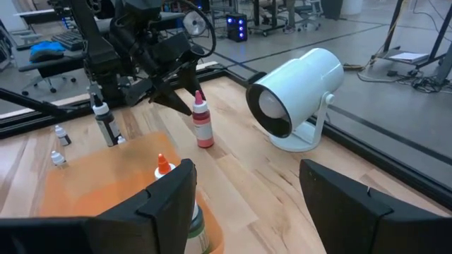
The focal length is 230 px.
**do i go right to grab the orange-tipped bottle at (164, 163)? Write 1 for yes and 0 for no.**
0

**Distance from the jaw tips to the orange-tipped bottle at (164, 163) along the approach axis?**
About 11.6 centimetres, forward only.

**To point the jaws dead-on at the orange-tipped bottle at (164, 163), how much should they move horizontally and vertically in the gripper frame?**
Move the gripper 7.7 centimetres to the left and 6.3 centimetres down.

